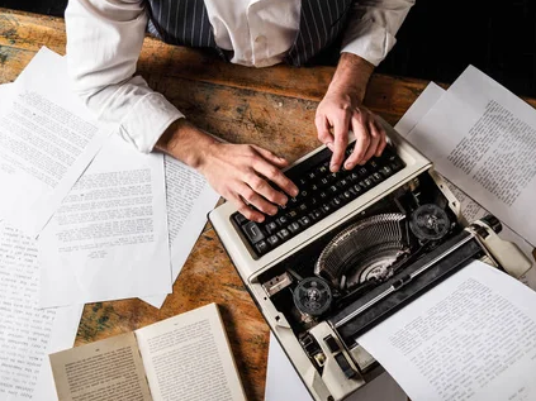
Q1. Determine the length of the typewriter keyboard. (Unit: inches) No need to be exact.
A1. 9

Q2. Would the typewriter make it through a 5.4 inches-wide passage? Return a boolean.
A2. False

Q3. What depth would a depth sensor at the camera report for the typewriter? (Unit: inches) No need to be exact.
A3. 44

